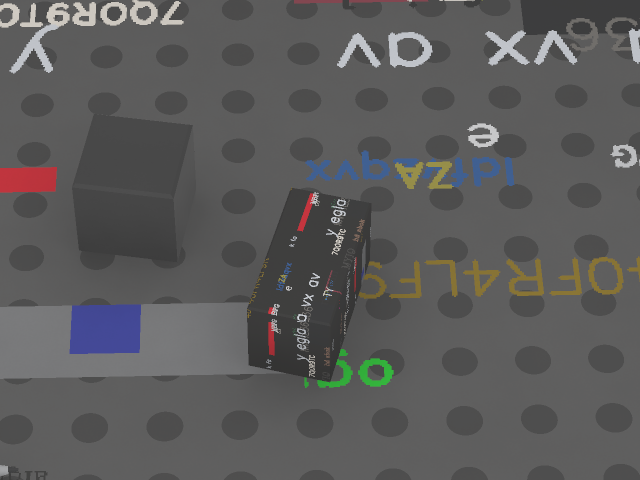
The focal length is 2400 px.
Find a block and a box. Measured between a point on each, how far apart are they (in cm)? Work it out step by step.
Block: pixel (134, 187), depth ≈ 100.9 cm
Box: pixel (309, 284), depth ≈ 98.1 cm
Difference in the image plane ≈ 8.4 cm
Depth difference = 100.9 - 98.1 = 2.8 cm
Straight-line distance = √(difference in the image plane² + depth difference²) = √(8.4² + 2.8²) = 8.9 cm
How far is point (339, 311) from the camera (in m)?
0.98
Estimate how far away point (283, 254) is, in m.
0.99
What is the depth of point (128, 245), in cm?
103.4
